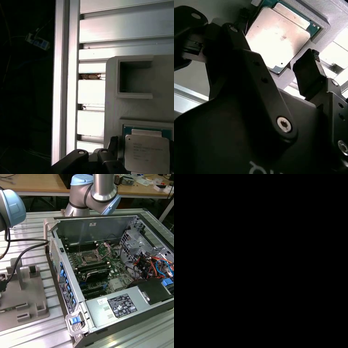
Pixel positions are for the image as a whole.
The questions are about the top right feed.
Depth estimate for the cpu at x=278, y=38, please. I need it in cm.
14.1 cm
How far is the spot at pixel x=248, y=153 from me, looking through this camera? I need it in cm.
6.3 cm
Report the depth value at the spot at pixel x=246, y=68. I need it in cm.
8.7 cm
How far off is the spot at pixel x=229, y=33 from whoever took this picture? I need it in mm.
109 mm
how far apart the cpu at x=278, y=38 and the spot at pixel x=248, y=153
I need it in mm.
101 mm
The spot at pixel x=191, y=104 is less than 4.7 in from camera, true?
No
